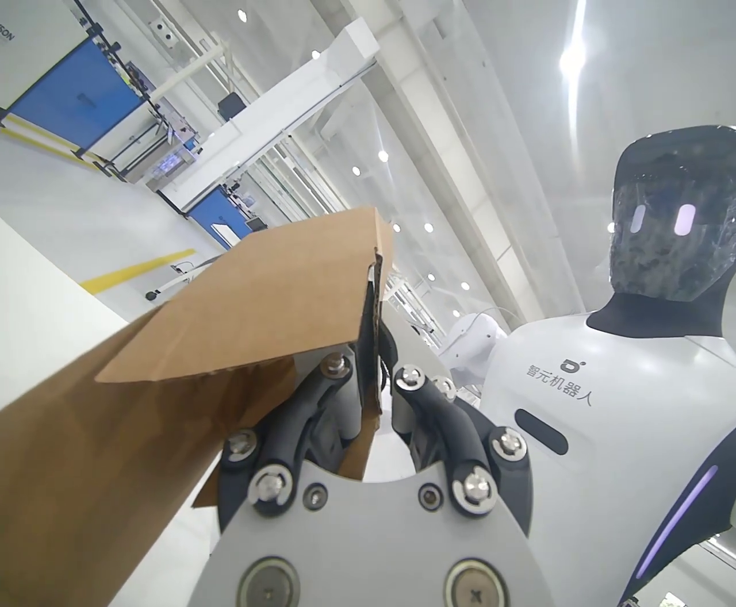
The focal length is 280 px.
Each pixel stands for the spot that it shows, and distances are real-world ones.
The point at x=234, y=13 from the point at x=189, y=152, distance? Tell me briefly. -> Just about 2.42 m.
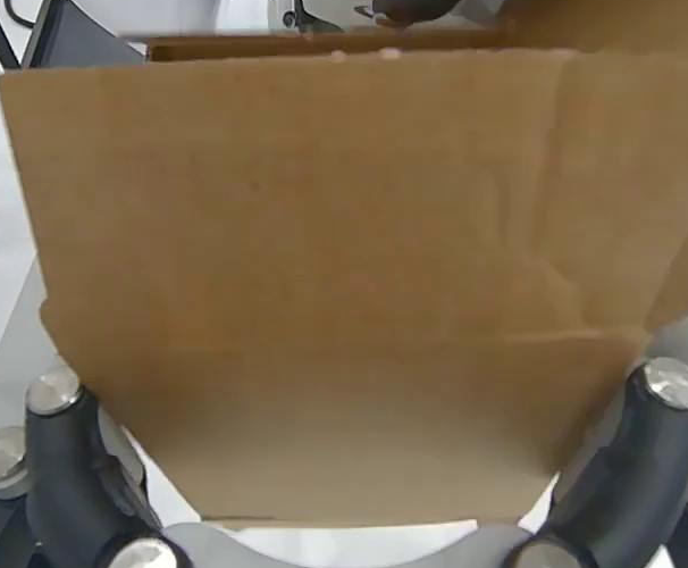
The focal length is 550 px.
The point at x=72, y=518 from the point at x=75, y=64, distance? Tell me briefly. -> Just about 0.87 m.
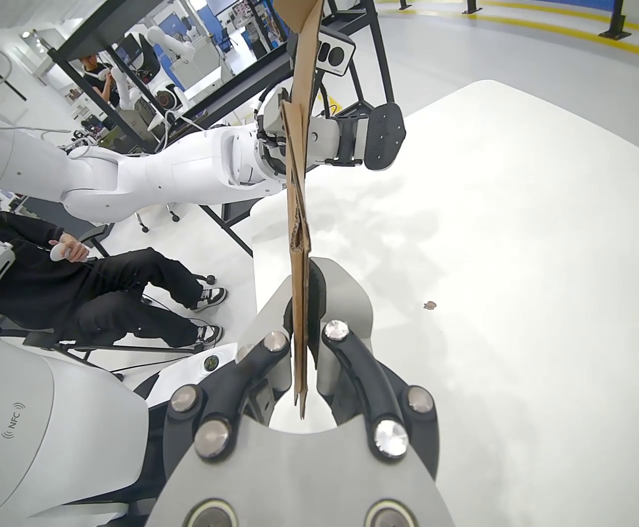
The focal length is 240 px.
The point at x=201, y=264 from the point at x=269, y=72, distance? Tell me briefly. -> Just about 1.06 m.
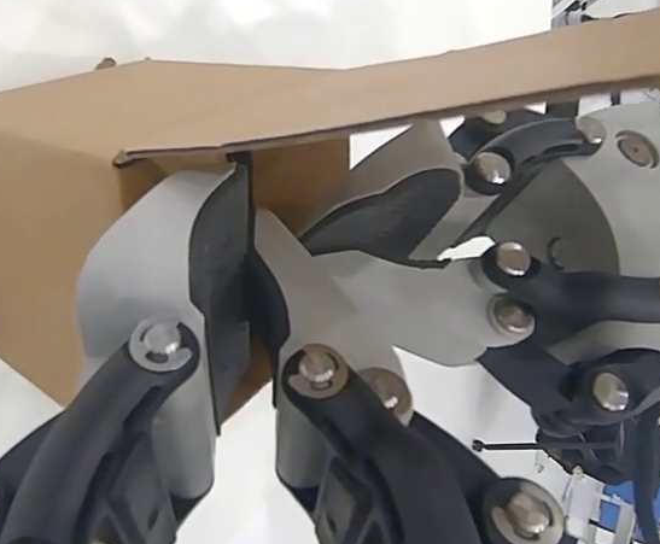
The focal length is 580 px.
The point at x=307, y=340 from the point at x=517, y=279, distance? Tell me briefly. -> Just about 0.05 m.
